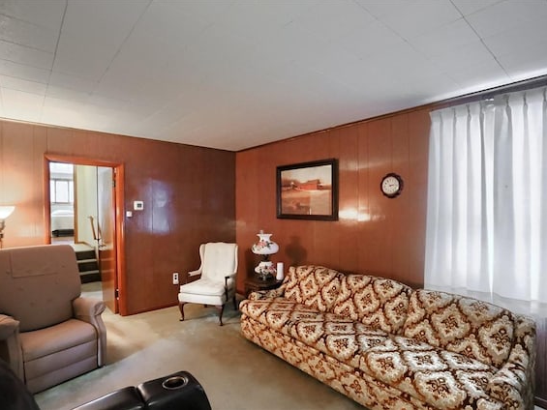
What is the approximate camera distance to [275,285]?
144 inches

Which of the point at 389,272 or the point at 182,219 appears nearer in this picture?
the point at 389,272

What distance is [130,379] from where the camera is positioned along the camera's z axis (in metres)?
2.56

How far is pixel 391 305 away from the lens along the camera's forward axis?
103 inches

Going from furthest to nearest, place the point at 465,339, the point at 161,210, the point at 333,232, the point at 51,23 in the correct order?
1. the point at 161,210
2. the point at 333,232
3. the point at 465,339
4. the point at 51,23

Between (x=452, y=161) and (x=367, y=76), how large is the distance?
3.69 ft

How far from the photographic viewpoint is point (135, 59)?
196cm

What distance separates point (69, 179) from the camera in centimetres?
863

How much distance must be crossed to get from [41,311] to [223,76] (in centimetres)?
268

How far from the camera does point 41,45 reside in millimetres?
1798

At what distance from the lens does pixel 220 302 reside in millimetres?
3747

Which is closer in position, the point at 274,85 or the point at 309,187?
the point at 274,85

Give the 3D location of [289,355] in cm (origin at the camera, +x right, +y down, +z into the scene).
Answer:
(15, 137, 270)

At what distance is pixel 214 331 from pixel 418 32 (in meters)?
3.47

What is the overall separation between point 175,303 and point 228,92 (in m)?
3.34

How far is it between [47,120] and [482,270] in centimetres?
458

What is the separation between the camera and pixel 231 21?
1.56m

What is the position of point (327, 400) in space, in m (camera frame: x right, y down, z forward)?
(0.42, 1.51, 2.29)

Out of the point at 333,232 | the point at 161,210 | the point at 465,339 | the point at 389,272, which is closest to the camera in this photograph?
the point at 465,339

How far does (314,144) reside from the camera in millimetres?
3907

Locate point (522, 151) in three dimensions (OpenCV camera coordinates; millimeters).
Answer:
(1911, -413, 2250)

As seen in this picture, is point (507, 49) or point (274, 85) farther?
point (274, 85)

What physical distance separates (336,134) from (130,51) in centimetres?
243
